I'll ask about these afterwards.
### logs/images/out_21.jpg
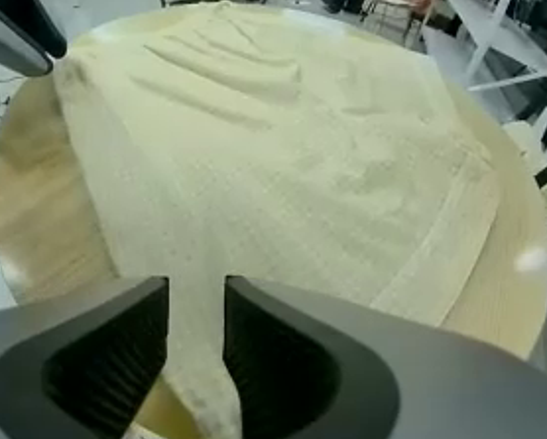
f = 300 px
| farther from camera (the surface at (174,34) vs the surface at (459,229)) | The surface at (174,34) |
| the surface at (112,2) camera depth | 1.988 m |
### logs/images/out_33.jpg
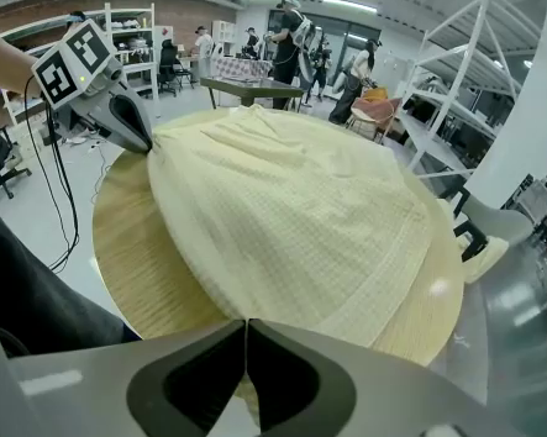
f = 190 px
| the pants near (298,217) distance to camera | 0.195 m |
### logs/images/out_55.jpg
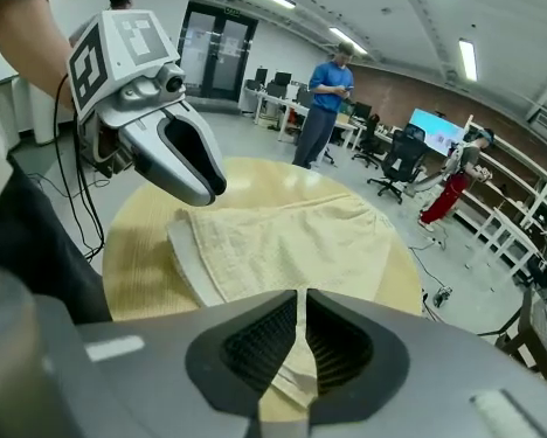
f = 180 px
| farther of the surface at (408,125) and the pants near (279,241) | The surface at (408,125) |
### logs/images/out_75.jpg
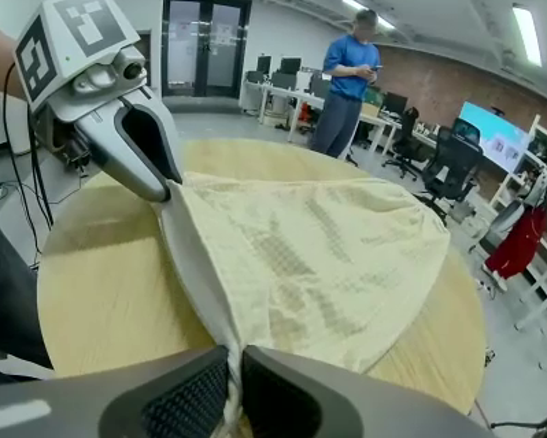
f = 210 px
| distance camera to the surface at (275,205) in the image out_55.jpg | 0.370 m |
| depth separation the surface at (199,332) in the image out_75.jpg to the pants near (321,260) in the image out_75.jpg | 0.056 m |
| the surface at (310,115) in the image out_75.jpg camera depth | 4.209 m |
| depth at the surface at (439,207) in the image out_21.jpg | 0.230 m |
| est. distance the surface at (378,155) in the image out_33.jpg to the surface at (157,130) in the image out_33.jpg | 0.449 m |
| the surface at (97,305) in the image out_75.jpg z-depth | 0.118 m |
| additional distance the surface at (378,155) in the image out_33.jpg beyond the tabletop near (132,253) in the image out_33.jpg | 0.243 m |
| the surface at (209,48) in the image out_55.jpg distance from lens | 3.124 m |
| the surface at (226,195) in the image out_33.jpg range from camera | 0.190 m |
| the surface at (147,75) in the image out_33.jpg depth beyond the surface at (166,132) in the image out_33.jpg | 2.694 m |
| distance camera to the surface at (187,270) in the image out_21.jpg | 0.157 m |
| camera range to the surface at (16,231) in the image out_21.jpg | 0.146 m |
